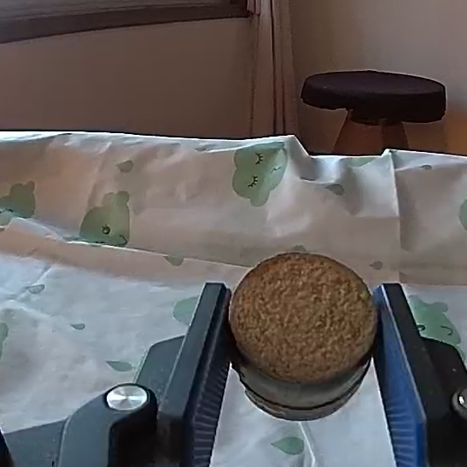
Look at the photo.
Before I do anything, I need to know how wide the small cork-topped jar at pixel (x=302, y=316) is.
=> approximately 29 mm
I want to know how far the small cork-topped jar at pixel (x=302, y=316) is from the camera.
=> approximately 105 mm
